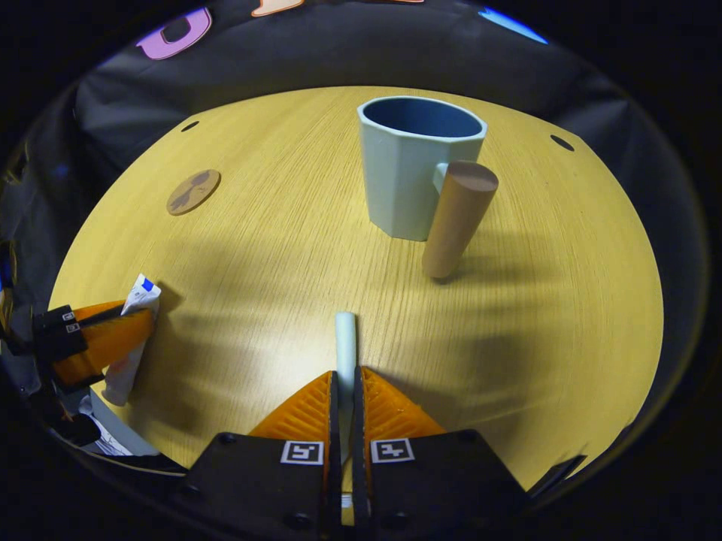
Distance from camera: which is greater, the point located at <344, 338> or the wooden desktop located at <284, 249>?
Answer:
wooden desktop
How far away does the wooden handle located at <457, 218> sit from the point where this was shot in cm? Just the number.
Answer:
10.0
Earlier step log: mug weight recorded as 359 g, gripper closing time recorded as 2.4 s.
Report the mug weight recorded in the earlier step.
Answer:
359 g
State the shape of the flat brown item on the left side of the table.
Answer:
Round, like a disc
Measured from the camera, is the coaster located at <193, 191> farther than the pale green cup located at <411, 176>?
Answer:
Yes
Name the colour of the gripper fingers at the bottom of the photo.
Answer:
Orange
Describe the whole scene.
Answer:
A gripper with orange fingers holds a slim pale stick above a light wooden table, while a second orange gripper at the left holds a whitish object. A pale mug with a brown handle and a flat round brown disc sit on the table. Dark material surrounds the table, with colourful shapes along the top.
